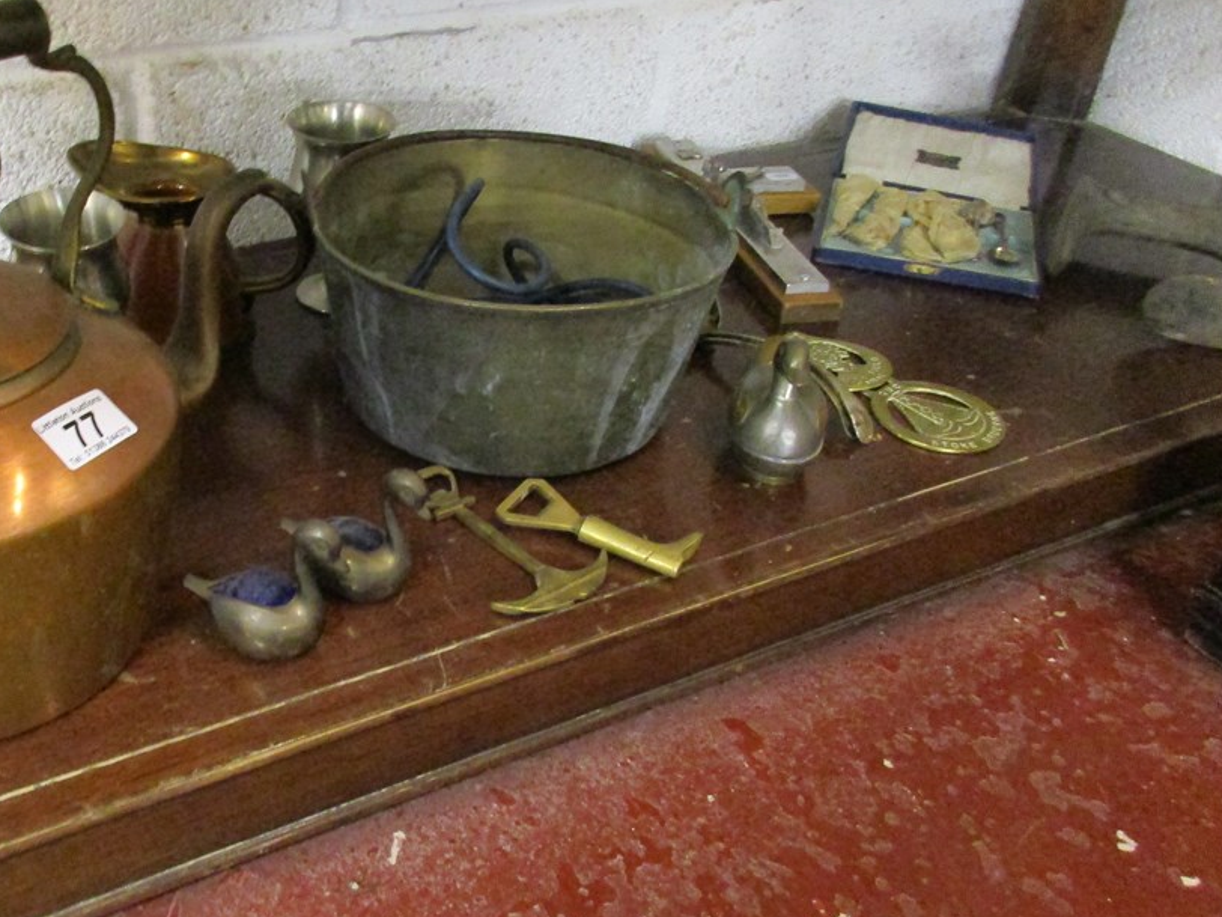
camera-to-brass bottle opener @ [596, 530] distance	911mm
